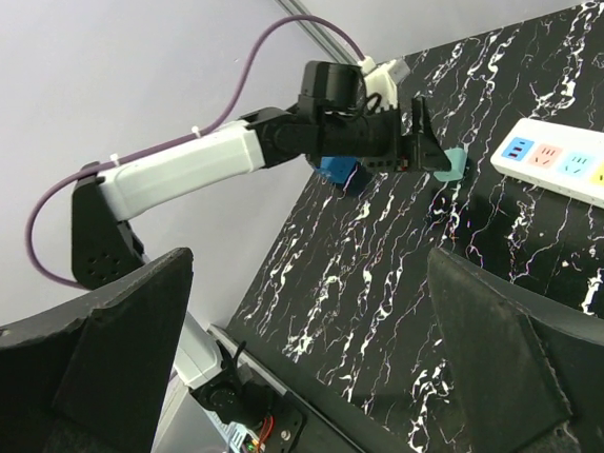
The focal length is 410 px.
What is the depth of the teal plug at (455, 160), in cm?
63.2
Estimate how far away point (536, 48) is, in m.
0.670
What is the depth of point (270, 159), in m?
0.493
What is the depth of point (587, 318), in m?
0.084
